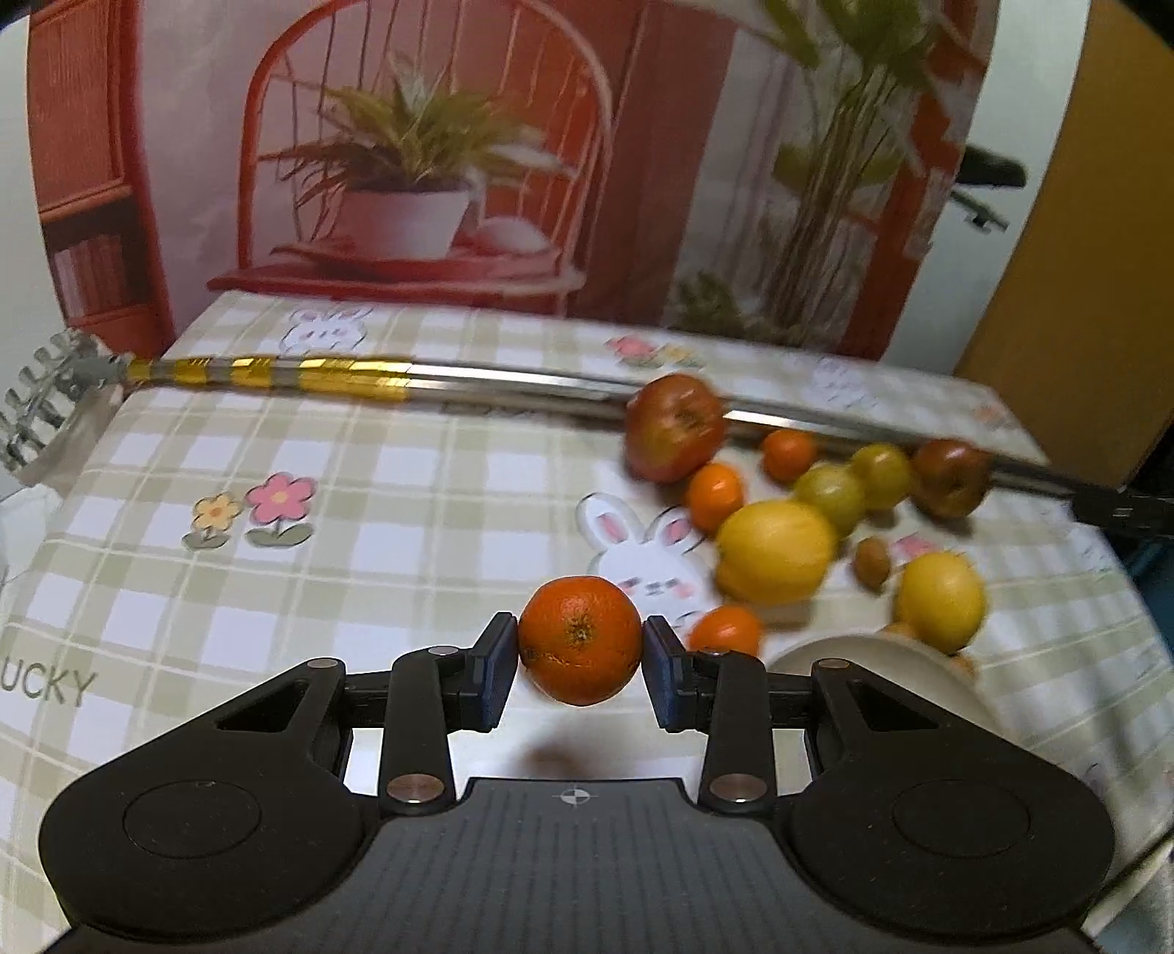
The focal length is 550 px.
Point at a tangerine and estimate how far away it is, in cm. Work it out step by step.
Position in the image: (580, 641)
Edges: (580, 576), (580, 705)
Size in pixels = 705 - 576 = 129 px
Real size ~ 3.6 cm
Depth = focal length * real size / size in pixels = 550 * 3.6 / 129 = 15.3 cm
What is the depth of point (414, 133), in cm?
46.5
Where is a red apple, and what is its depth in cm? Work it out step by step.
Position in the image: (674, 428)
Edges: (675, 373), (675, 481)
Size in pixels = 481 - 373 = 108 px
Real size ~ 6.2 cm
Depth = focal length * real size / size in pixels = 550 * 6.2 / 108 = 31.6 cm
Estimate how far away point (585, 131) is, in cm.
49.5
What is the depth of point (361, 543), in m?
0.27
